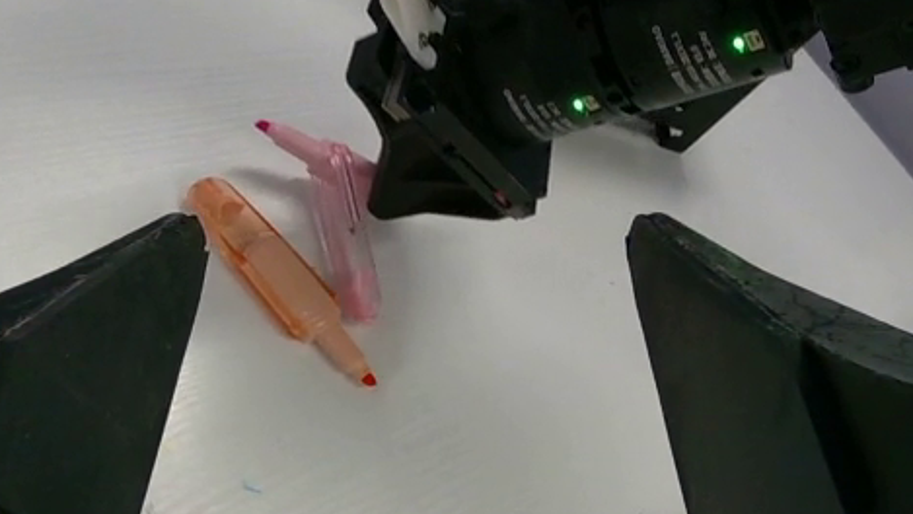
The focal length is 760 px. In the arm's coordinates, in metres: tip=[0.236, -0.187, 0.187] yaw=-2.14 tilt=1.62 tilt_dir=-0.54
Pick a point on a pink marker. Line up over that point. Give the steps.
Pink marker: at (341, 174)
Where the gripper would land: (209, 499)
Gap right in the image ~ 0.031 m
Gap up in the image ~ 0.149 m
Image right, in the arm's axes = (cos(yaw), sin(yaw)) = (cos(-2.14), sin(-2.14)) = (-0.539, -0.842)
Image up, in the arm's axes = (-sin(yaw), cos(yaw)) = (0.842, -0.539)
Move = gap right * image right + gap up * image up = 0.031 * (-0.539, -0.842) + 0.149 * (0.842, -0.539) = (0.109, -0.106) m
New position = tip + move = (0.236, -0.187) + (0.109, -0.106) = (0.345, -0.293) m
Distance to move = sqrt(0.109**2 + (-0.106)**2) = 0.152 m
Lined up before the move (within 0.02 m)? 0.152 >= 0.02, so no
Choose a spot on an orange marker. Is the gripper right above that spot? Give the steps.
Orange marker: at (240, 236)
Where the gripper would land: (209, 499)
Gap right in the image ~ -0.011 m, ignoring height (the point only appears right of the landing spot because of the viewpoint)
Gap up in the image ~ 0.104 m
Image right, in the arm's axes = (cos(yaw), sin(yaw)) = (cos(-2.14), sin(-2.14)) = (-0.539, -0.842)
Image up, in the arm's axes = (-sin(yaw), cos(yaw)) = (0.842, -0.539)
Move = gap right * image right + gap up * image up = -0.011 * (-0.539, -0.842) + 0.104 * (0.842, -0.539) = (0.093, -0.047) m
New position = tip + move = (0.236, -0.187) + (0.093, -0.047) = (0.329, -0.234) m
Distance to move = sqrt(0.093**2 + (-0.047)**2) = 0.104 m
Lined up (within 0.02 m)? 0.104 >= 0.02, so no
